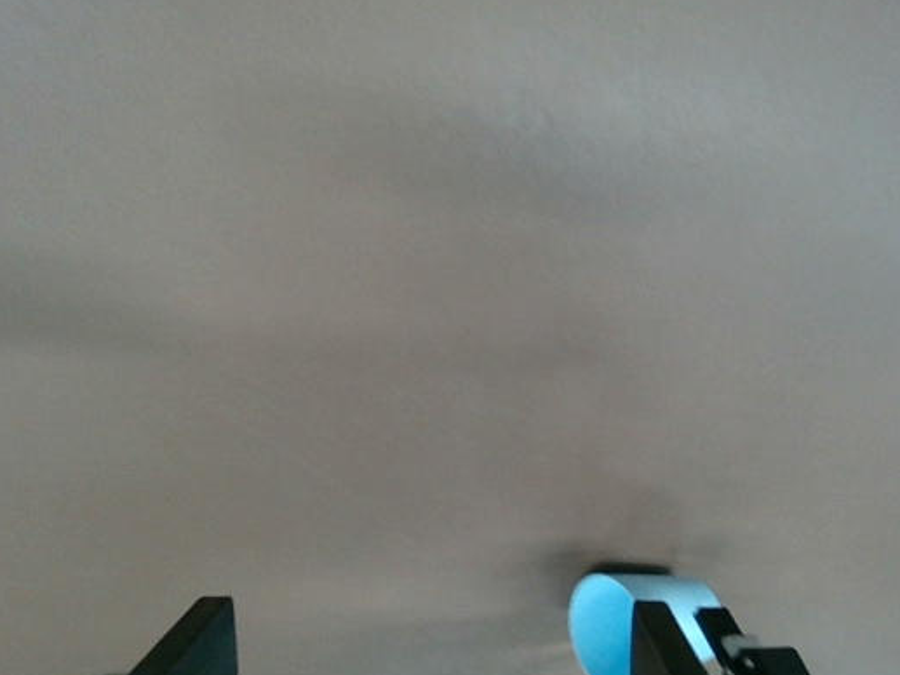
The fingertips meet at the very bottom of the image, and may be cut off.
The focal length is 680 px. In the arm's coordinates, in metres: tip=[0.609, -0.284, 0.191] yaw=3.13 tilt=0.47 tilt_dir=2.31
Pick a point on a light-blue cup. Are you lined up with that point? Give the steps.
Light-blue cup: pixel (603, 599)
Spot straight below the gripper: (324, 363)
Offset right in the image ≈ 0.160 m
Offset up in the image ≈ -0.187 m
Image right, in the arm's axes = (cos(yaw), sin(yaw)) = (cos(3.13), sin(3.13)) = (-1.000, 0.012)
Image up, in the arm's axes = (-sin(yaw), cos(yaw)) = (-0.012, -1.000)
Move = offset right · image right + offset up · image up = 0.160 · (-1.000, 0.012) + (-0.187) · (-0.012, -1.000) = (-0.158, 0.189) m
New position = tip + move = (0.609, -0.284) + (-0.158, 0.189) = (0.451, -0.095) m
Length of the move = √((-0.158)² + 0.189²) = 0.246 m
Lined up (within 0.02 m)? 0.246 ≥ 0.02, so no
